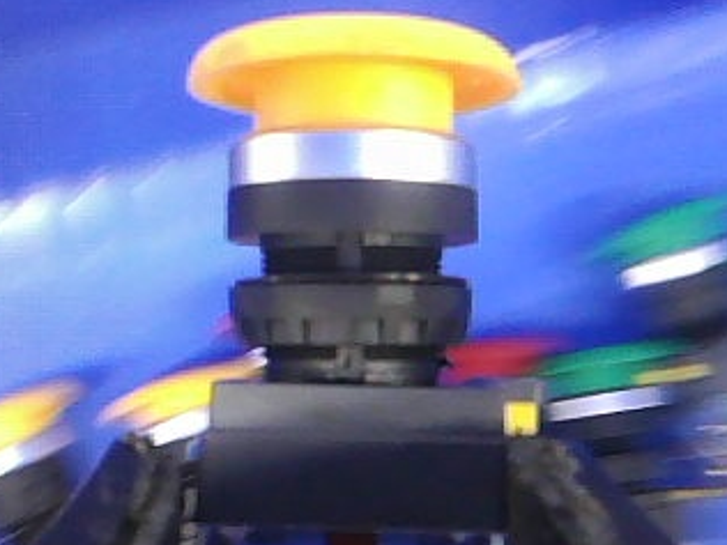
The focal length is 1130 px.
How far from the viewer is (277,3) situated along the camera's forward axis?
1.143ft

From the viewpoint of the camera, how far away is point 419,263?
4.78 inches

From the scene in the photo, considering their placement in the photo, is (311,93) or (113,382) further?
(113,382)

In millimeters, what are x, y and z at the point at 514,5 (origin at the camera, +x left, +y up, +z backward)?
(-47, 83, -356)

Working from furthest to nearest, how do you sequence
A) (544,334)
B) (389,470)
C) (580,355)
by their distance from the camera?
(544,334) → (580,355) → (389,470)

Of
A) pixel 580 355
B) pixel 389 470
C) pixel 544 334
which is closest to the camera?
pixel 389 470

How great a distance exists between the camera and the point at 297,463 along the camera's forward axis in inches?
4.49

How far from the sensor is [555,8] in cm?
35.6

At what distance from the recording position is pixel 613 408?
296 mm

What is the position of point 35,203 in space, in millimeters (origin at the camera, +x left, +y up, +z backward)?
(96, 20, -329)

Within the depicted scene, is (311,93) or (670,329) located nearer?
(311,93)

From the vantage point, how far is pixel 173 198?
33.3 cm

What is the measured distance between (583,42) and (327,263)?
0.835 ft

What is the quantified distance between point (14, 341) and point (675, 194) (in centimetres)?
19.7

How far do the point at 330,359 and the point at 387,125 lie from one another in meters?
0.025

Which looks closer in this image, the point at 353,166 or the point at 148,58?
the point at 353,166

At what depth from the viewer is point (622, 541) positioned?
0.298 ft

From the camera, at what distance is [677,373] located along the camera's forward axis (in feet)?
0.991

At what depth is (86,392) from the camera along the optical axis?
31.6cm

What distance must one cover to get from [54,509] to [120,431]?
34mm

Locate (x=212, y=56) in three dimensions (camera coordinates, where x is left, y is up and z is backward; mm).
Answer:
(17, 24, -124)

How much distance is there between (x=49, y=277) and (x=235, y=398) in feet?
0.729

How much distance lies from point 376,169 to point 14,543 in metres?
0.201
